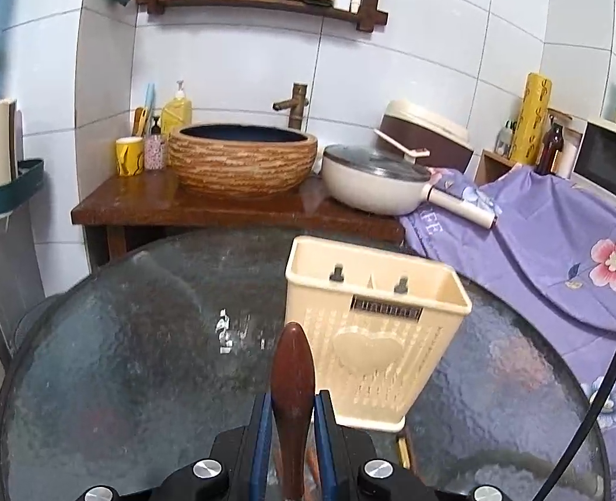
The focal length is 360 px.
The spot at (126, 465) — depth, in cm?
23.5 cm.
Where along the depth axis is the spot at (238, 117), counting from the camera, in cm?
It's about 111.3 cm away.
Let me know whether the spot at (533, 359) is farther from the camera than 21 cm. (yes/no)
yes
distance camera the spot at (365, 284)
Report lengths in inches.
Roughly 12.6 in.
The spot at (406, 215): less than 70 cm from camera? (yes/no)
no
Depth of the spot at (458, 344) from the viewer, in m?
Estimated at 0.466 m.
